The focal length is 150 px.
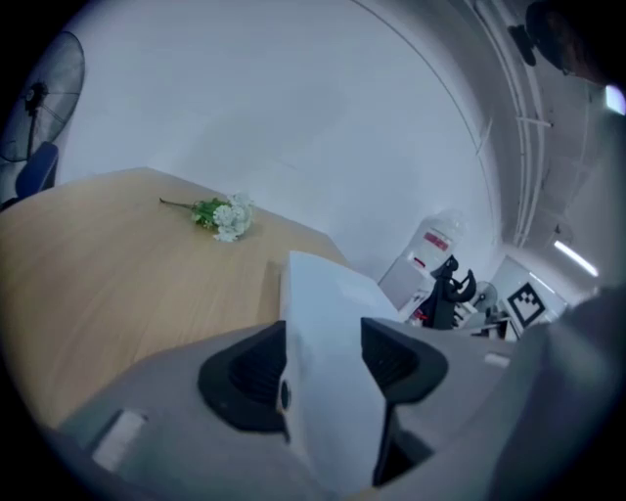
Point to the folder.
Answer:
(328,322)

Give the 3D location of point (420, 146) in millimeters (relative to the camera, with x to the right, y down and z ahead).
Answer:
(704, -702, 777)

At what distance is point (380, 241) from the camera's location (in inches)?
40.47

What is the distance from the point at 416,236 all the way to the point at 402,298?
0.54 metres

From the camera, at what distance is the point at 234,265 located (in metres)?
0.27

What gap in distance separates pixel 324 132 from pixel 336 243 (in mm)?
625

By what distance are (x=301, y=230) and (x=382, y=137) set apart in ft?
2.36

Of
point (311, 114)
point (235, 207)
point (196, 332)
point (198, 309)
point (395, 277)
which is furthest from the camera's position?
point (395, 277)

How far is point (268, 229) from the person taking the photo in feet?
1.71

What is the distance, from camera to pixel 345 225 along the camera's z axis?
0.88 metres

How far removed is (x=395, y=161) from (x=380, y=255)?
2.206ft

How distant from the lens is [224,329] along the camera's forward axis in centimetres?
16.0

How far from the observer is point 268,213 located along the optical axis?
68.7 cm

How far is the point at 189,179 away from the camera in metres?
0.54

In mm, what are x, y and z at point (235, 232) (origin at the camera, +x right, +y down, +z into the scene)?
(-201, -38, 332)

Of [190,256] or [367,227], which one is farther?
[367,227]

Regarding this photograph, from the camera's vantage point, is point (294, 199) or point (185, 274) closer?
point (185, 274)

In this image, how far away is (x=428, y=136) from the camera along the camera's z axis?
758 mm
